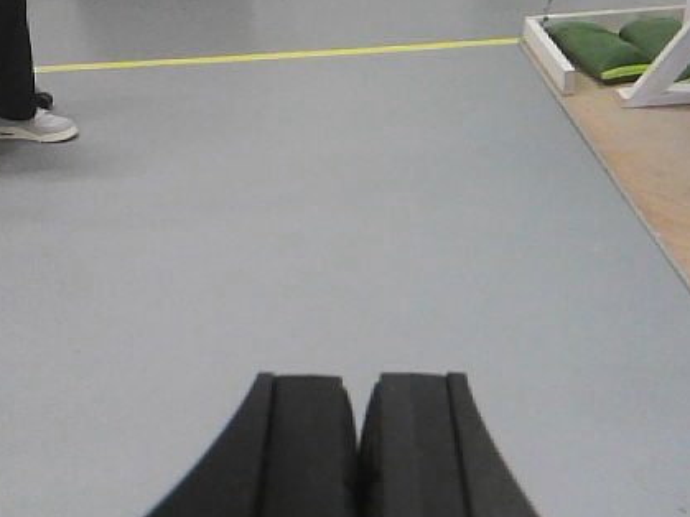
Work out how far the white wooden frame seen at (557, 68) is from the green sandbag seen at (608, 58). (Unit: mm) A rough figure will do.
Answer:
154
